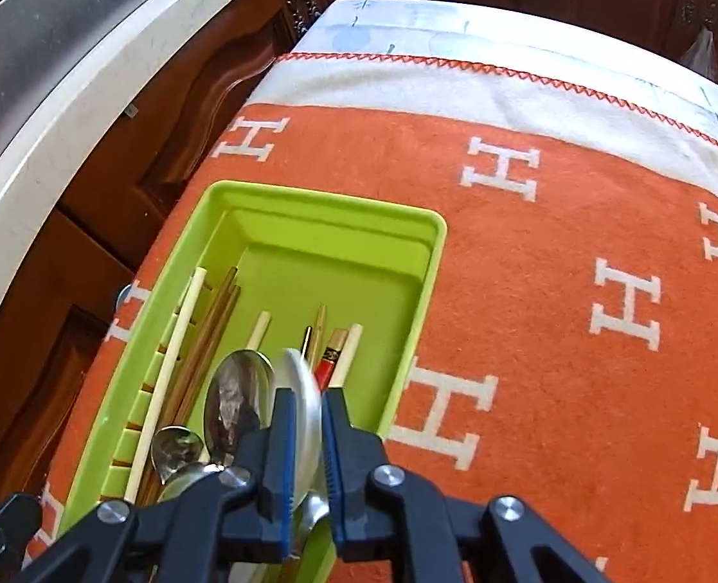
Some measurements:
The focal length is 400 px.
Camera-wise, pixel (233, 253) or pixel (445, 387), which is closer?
pixel (445, 387)
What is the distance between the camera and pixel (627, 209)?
0.200 metres
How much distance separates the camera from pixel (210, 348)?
0.191 metres
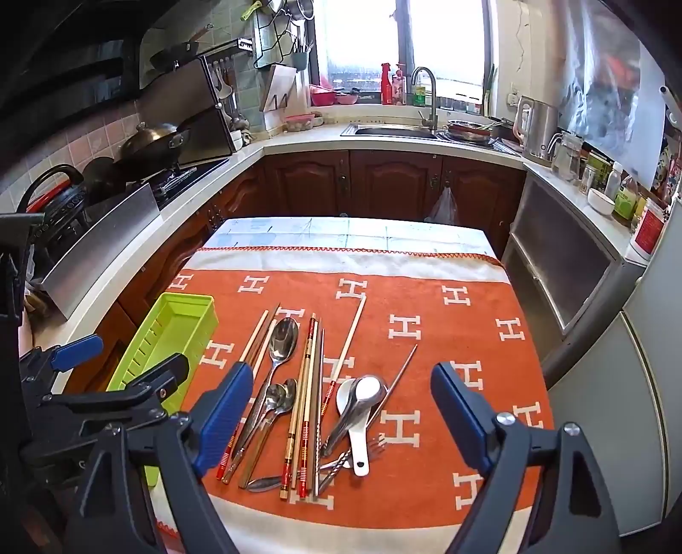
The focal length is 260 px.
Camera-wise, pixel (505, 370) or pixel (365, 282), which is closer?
pixel (505, 370)
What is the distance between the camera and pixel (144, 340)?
0.324 metres
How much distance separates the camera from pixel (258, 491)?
0.211 metres
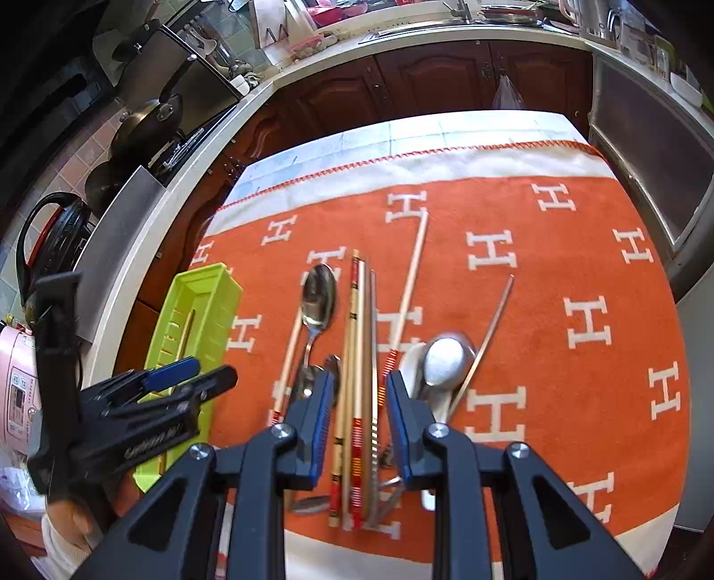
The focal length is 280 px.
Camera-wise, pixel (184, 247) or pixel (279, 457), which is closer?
pixel (279, 457)
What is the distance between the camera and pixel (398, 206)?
0.295 metres
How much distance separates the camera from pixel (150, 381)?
0.171 metres
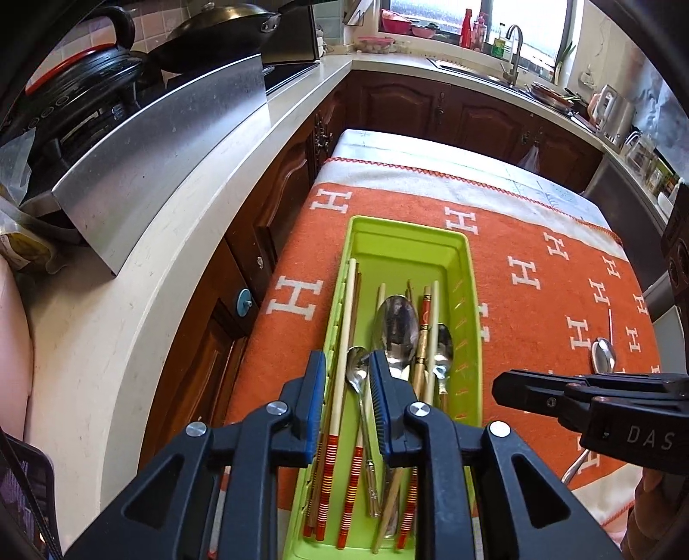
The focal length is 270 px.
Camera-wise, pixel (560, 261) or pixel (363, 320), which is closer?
pixel (363, 320)
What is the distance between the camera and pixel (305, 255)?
0.281 metres
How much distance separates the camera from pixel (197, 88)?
0.175 metres
